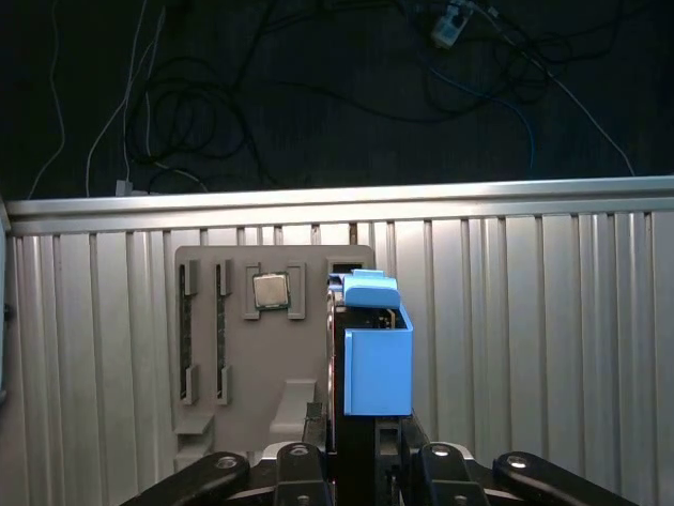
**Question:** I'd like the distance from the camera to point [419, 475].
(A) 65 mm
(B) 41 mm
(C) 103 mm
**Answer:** (C)

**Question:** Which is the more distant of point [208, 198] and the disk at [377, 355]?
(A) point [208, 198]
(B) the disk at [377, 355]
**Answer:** (A)

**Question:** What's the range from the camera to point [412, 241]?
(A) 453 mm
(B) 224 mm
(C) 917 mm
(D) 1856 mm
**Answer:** (A)

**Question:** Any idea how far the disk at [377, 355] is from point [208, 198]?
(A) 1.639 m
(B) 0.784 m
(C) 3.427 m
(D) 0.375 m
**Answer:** (D)

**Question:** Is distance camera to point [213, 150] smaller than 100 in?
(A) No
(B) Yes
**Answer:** (B)

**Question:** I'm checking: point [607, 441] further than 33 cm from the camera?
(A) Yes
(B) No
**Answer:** (A)

